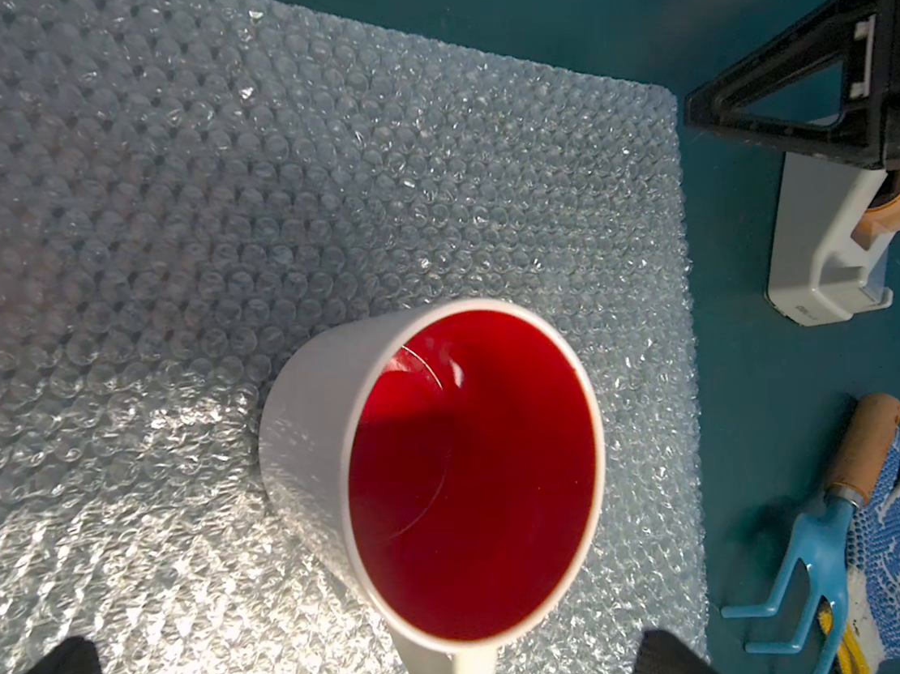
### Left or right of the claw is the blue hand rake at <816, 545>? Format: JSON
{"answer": "right"}

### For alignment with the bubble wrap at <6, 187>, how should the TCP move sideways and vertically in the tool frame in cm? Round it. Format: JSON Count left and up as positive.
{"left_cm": 11, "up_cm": 5}

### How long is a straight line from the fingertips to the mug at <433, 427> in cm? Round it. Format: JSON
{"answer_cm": 12}

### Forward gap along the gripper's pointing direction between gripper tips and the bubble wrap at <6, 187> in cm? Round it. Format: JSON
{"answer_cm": 10}

